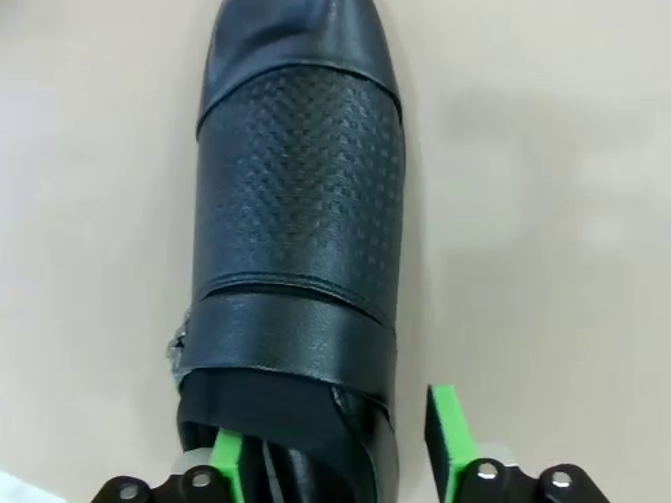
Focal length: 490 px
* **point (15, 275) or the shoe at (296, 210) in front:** the shoe at (296, 210)
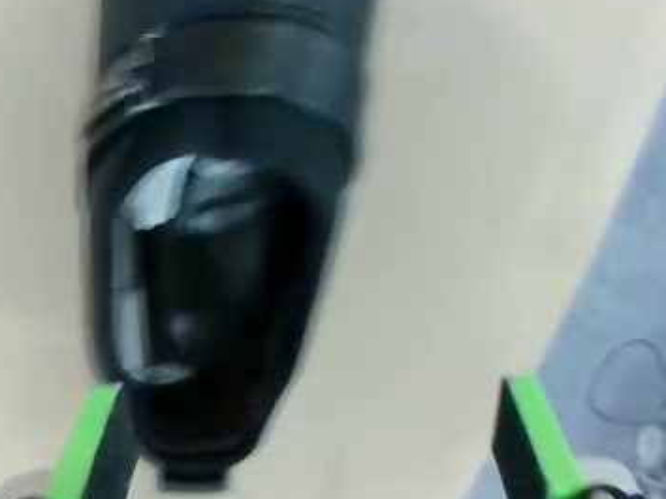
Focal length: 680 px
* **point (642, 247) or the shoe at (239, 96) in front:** the shoe at (239, 96)
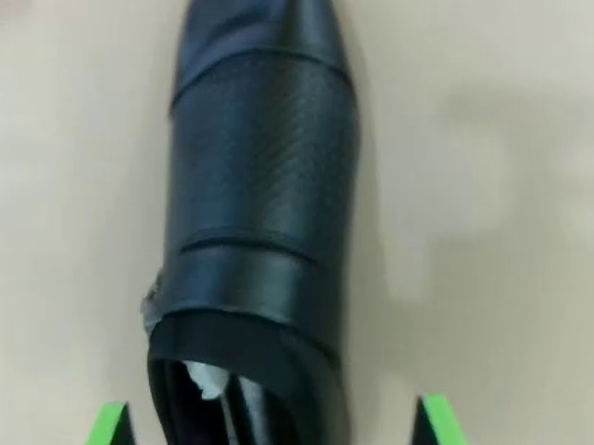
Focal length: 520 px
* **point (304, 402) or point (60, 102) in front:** point (304, 402)
